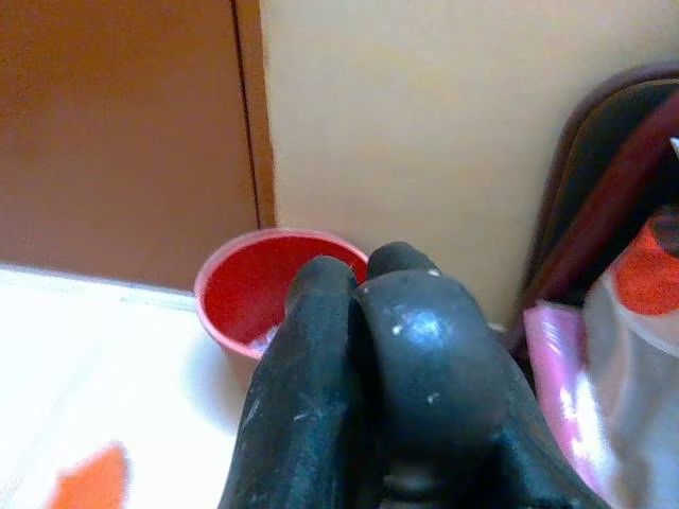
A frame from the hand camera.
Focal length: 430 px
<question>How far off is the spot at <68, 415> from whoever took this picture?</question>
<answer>roughly 804mm</answer>
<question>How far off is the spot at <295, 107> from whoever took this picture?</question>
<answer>roughly 591mm</answer>
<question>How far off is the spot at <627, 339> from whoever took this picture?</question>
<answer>roughly 454mm</answer>
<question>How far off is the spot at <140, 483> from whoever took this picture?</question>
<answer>roughly 720mm</answer>
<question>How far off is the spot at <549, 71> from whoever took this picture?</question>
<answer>roughly 502mm</answer>
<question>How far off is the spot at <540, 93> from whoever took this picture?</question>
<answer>roughly 520mm</answer>
